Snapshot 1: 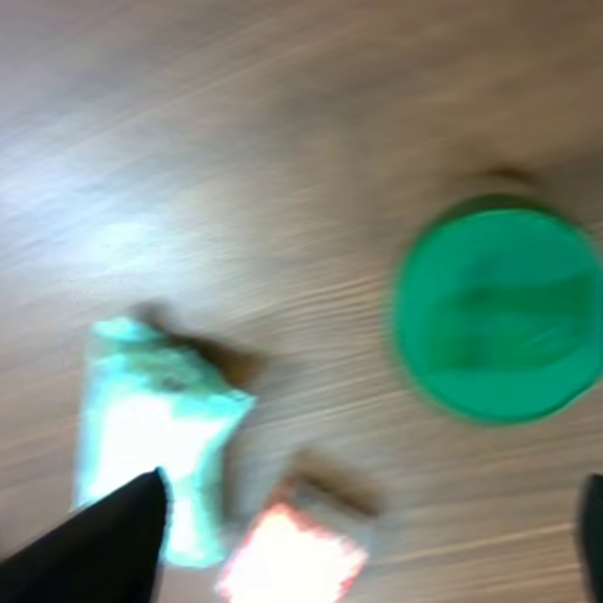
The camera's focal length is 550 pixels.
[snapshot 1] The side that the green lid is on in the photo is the right.
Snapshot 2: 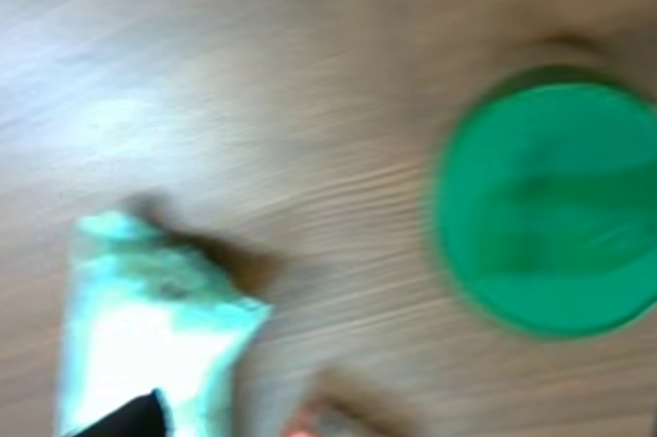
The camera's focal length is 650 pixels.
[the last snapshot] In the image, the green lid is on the right.
